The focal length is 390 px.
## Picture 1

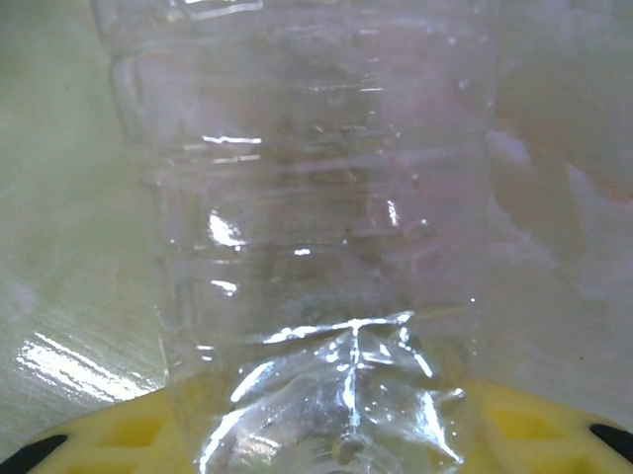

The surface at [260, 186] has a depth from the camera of 9.3 cm.
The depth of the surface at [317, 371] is 9.1 cm.
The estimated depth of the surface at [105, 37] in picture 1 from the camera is 9.3 cm.
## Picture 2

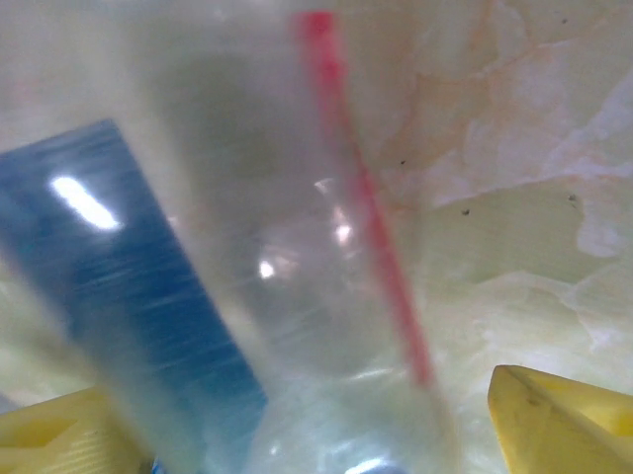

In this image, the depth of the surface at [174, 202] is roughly 9.8 cm.
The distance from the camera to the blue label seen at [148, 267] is 10.4 cm.
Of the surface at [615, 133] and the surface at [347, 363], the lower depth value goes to the surface at [615, 133].
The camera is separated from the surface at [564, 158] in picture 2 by 8.9 cm.
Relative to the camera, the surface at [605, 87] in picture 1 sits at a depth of 8.6 cm.
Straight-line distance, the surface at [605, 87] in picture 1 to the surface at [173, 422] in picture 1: 11.4 cm.
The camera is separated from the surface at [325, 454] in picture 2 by 13.7 cm.
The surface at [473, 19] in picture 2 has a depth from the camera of 7.7 cm.
